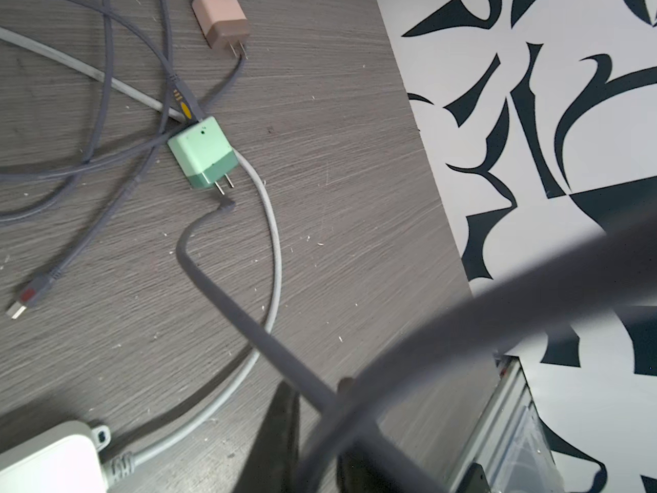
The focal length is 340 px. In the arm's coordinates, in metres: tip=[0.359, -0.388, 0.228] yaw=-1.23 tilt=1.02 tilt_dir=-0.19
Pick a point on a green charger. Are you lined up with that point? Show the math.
Green charger: pixel (202, 150)
Where the gripper would land if lowered straight down: (127, 365)
Gap right in the image ≈ 0.022 m
Gap up in the image ≈ 0.154 m
Image right, in the arm's axes = (cos(yaw), sin(yaw)) = (cos(-1.23), sin(-1.23)) = (0.334, -0.942)
Image up, in the arm's axes = (-sin(yaw), cos(yaw)) = (0.942, 0.334)
Move = gap right * image right + gap up * image up = 0.022 * (0.334, -0.942) + 0.154 * (0.942, 0.334) = (0.152, 0.031) m
Target = tip + move = (0.359, -0.388) + (0.152, 0.031) = (0.511, -0.357) m
Distance to move = sqrt(0.152^2 + 0.031^2) = 0.155 m
Lined up (within 0.02 m)? 0.155 >= 0.02, so no
